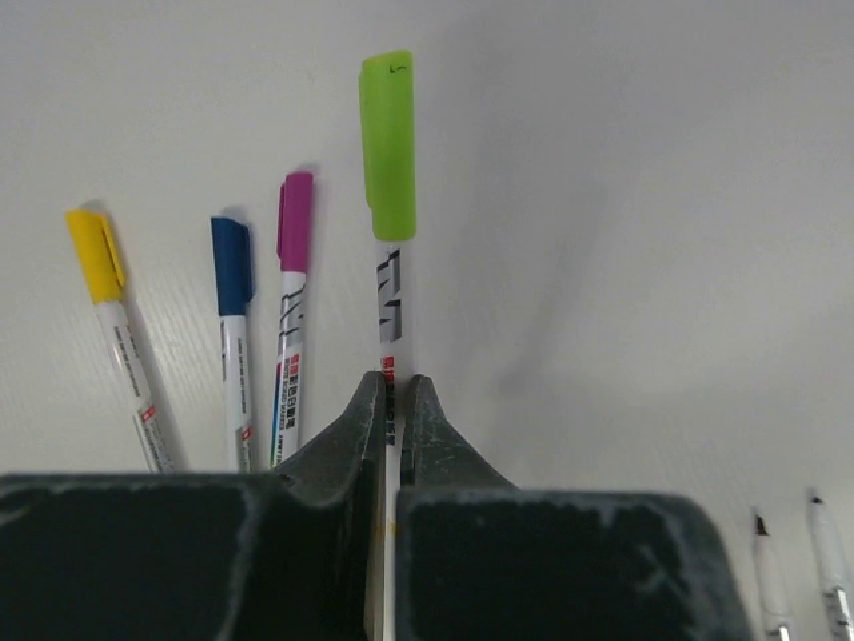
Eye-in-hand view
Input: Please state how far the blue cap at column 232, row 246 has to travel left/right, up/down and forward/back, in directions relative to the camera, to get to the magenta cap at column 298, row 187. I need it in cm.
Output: right: 2.7, up: 2.4, forward: 0.0
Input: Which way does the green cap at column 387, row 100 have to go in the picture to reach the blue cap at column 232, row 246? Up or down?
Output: down
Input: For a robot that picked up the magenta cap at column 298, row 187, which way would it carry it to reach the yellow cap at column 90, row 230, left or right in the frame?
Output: left
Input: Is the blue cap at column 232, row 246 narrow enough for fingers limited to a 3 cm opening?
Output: Yes.
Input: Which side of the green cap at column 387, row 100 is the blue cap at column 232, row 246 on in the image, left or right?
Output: left
